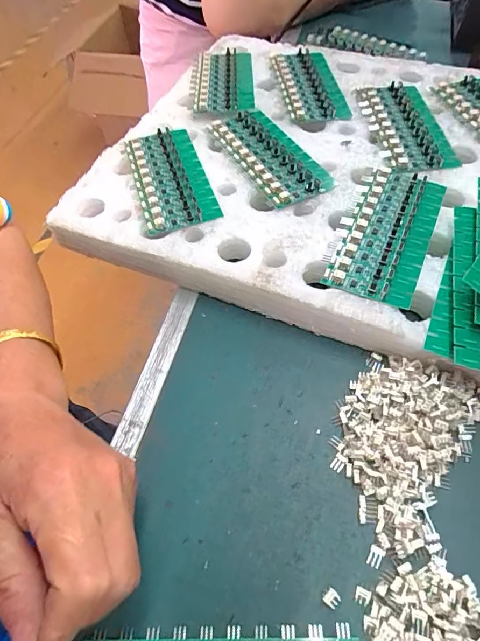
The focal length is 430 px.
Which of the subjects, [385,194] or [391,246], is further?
[385,194]

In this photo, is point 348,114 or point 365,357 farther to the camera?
point 348,114

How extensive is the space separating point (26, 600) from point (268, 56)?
549 millimetres

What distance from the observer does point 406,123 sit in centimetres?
41.1

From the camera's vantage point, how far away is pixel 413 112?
1.362 ft

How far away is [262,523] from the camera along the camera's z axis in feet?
0.834

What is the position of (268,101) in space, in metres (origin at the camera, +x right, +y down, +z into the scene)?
(0.030, -0.228, 0.449)

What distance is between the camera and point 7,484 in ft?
0.591

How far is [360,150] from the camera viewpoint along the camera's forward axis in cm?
39.8

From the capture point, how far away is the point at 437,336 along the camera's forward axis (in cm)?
27.9

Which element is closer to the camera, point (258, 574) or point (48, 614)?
point (48, 614)

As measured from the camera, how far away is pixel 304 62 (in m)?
0.486

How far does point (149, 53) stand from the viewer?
872mm

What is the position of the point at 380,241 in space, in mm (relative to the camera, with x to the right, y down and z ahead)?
(107, -60, 326)

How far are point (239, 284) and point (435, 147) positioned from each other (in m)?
0.226

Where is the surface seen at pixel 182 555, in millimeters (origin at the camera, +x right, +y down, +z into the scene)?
(-33, 135, 247)

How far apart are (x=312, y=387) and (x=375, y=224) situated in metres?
0.139

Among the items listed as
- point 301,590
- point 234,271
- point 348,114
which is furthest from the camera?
point 348,114

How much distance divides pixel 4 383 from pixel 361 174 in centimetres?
31.7

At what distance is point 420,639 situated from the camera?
21.3 cm

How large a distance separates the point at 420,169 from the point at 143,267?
10.01 inches

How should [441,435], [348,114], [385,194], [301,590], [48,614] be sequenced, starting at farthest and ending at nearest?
[348,114] > [385,194] > [441,435] > [301,590] > [48,614]

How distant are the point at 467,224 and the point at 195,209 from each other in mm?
208
